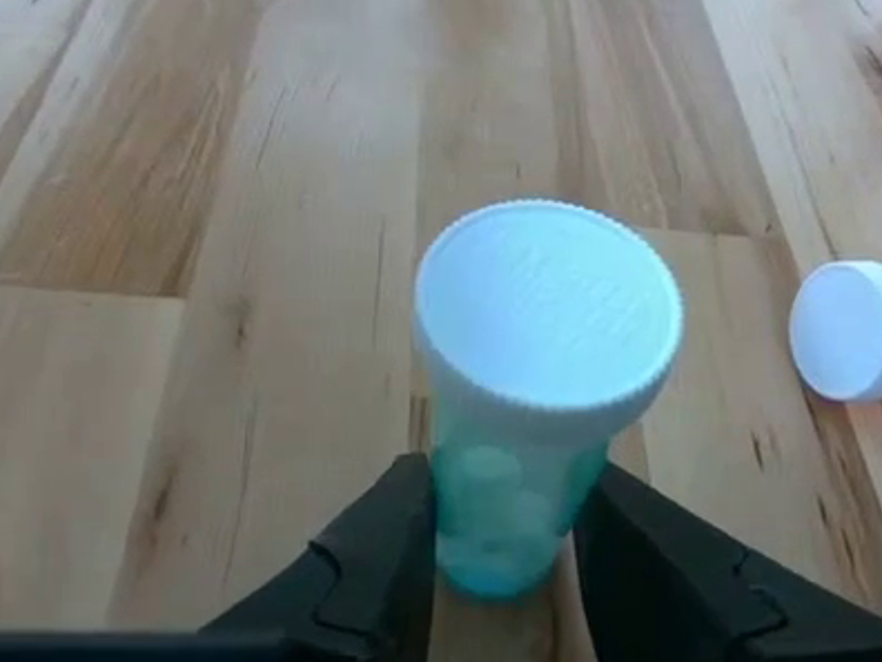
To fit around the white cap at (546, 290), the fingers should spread 1.0 inches.
